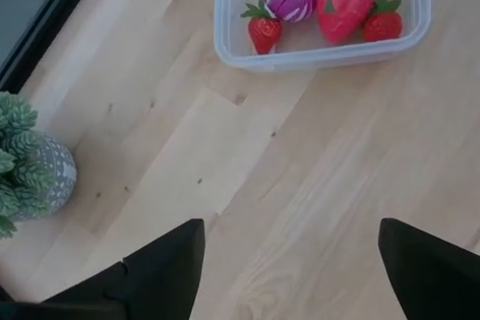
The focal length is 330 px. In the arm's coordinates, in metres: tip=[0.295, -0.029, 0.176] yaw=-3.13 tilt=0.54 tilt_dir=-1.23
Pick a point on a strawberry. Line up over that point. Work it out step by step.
Strawberry: at (265, 27)
Spot straight below the gripper: (317, 232)
Gap right in the picture: about -0.040 m
Gap up in the picture: about 0.186 m
Picture right, in the arm's axes = (cos(yaw), sin(yaw)) = (cos(-3.13), sin(-3.13)) = (-1.000, -0.012)
Picture up, in the arm's axes = (-sin(yaw), cos(yaw)) = (0.012, -1.000)
Move = gap right * picture right + gap up * picture up = -0.040 * (-1.000, -0.012) + 0.186 * (0.012, -1.000) = (0.042, -0.186) m
Goal = tip + move = (0.295, -0.029) + (0.042, -0.186) = (0.337, -0.215) m
Distance to move = sqrt(0.042^2 + (-0.186)^2) = 0.191 m
Already lined up (within 0.02 m)? 0.191 >= 0.02, so no
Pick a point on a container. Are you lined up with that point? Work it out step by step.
Container: at (304, 52)
Spot straight below the gripper: (317, 232)
Gap right in the picture: about -0.003 m
Gap up in the picture: about 0.146 m
Picture right, in the arm's axes = (cos(yaw), sin(yaw)) = (cos(-3.13), sin(-3.13)) = (-1.000, -0.012)
Picture up, in the arm's axes = (-sin(yaw), cos(yaw)) = (0.012, -1.000)
Move = gap right * picture right + gap up * picture up = -0.003 * (-1.000, -0.012) + 0.146 * (0.012, -1.000) = (0.005, -0.146) m
Goal = tip + move = (0.295, -0.029) + (0.005, -0.146) = (0.300, -0.175) m
Distance to move = sqrt(0.005^2 + (-0.146)^2) = 0.146 m
Lined up (within 0.02 m)? 0.146 >= 0.02, so no
